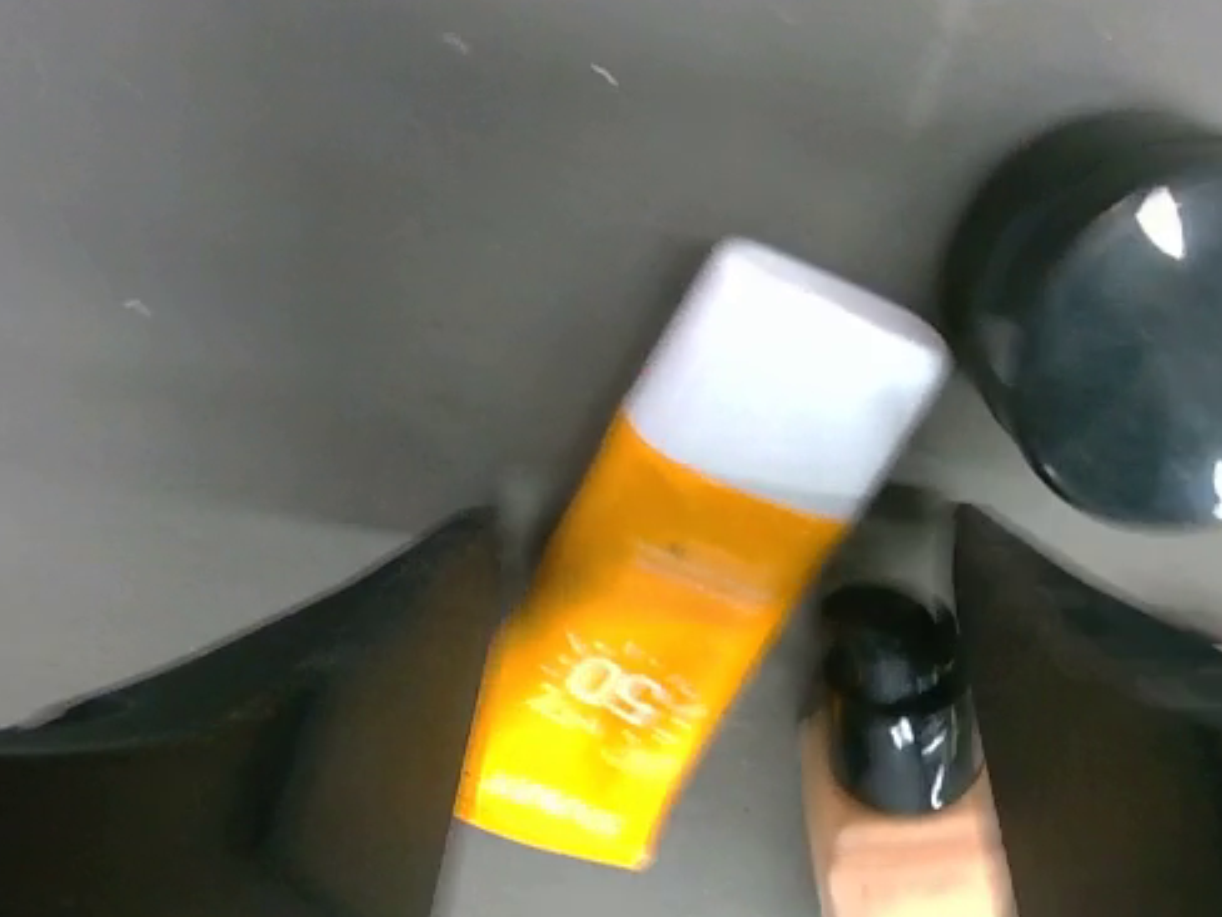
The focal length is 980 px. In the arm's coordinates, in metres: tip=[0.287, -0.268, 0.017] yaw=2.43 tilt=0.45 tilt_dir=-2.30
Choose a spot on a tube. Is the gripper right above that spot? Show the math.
Tube: pixel (654, 657)
Going straight down, the gripper lands at: (720, 530)
Offset right in the picture ≈ -0.010 m
Offset up in the picture ≈ -0.010 m
Picture right, in the arm's axes = (cos(yaw), sin(yaw)) = (cos(2.43), sin(2.43)) = (-0.757, 0.653)
Picture up, in the arm's axes = (-sin(yaw), cos(yaw)) = (-0.653, -0.757)
Move = offset right × picture right + offset up × picture up = -0.010 × (-0.757, 0.653) + (-0.010) × (-0.653, -0.757) = (0.014, 0.001) m
New position = tip + move = (0.287, -0.268) + (0.014, 0.001) = (0.301, -0.267) m
Length of the move = √(0.014² + 0.001²) = 0.014 m
Lined up (within 0.02 m)? 0.014 < 0.02, so yes
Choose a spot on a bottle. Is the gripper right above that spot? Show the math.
Bottle: pixel (902, 742)
Going straight down, the gripper lands at: (720, 530)
Offset right in the picture ≈ 0.027 m
Offset up in the picture ≈ -0.028 m
Picture right, in the arm's axes = (cos(yaw), sin(yaw)) = (cos(2.43), sin(2.43)) = (-0.757, 0.653)
Picture up, in the arm's axes = (-sin(yaw), cos(yaw)) = (-0.653, -0.757)
Move = offset right × picture right + offset up × picture up = 0.027 × (-0.757, 0.653) + (-0.028) × (-0.653, -0.757) = (-0.002, 0.039) m
New position = tip + move = (0.287, -0.268) + (-0.002, 0.039) = (0.285, -0.229) m
Length of the move = √((-0.002)² + 0.039²) = 0.039 m
Lined up (within 0.02 m)? 0.039 ≥ 0.02, so no
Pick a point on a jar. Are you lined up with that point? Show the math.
Jar: pixel (1190, 339)
Going straight down, the gripper lands at: (720, 530)
Offset right in the picture ≈ 0.052 m
Offset up in the picture ≈ 0.041 m
Picture right, in the arm's axes = (cos(yaw), sin(yaw)) = (cos(2.43), sin(2.43)) = (-0.757, 0.653)
Picture up, in the arm's axes = (-sin(yaw), cos(yaw)) = (-0.653, -0.757)
Move = offset right × picture right + offset up × picture up = 0.052 × (-0.757, 0.653) + 0.041 × (-0.653, -0.757) = (-0.066, 0.003) m
New position = tip + move = (0.287, -0.268) + (-0.066, 0.003) = (0.221, -0.265) m
Length of the move = √((-0.066)² + 0.003²) = 0.066 m
Lined up (within 0.02 m)? 0.066 ≥ 0.02, so no
